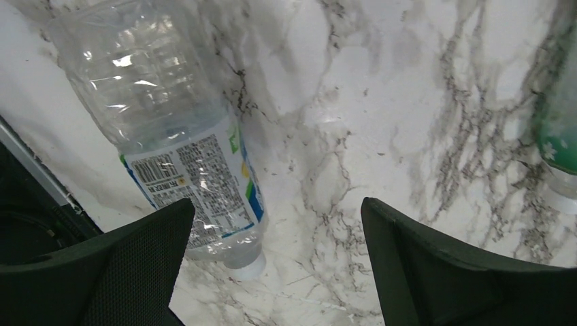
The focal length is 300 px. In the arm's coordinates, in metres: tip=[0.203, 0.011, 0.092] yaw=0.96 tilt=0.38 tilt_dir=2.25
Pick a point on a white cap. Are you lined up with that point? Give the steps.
White cap: pixel (561, 203)
Going straight down, the gripper lands at: (268, 136)
Error right in the image ≈ 0.241 m
Error up in the image ≈ -0.056 m
Image right, in the arm's axes = (cos(yaw), sin(yaw)) = (cos(0.96), sin(0.96)) = (0.574, 0.819)
Image up, in the arm's axes = (-sin(yaw), cos(yaw)) = (-0.819, 0.574)
Move = error right × image right + error up × image up = 0.241 × (0.574, 0.819) + (-0.056) × (-0.819, 0.574) = (0.184, 0.165) m
New position = tip + move = (0.203, 0.011) + (0.184, 0.165) = (0.387, 0.176) m
Length of the move = √(0.184² + 0.165²) = 0.247 m
Lined up (within 0.02 m)? 0.247 ≥ 0.02, so no
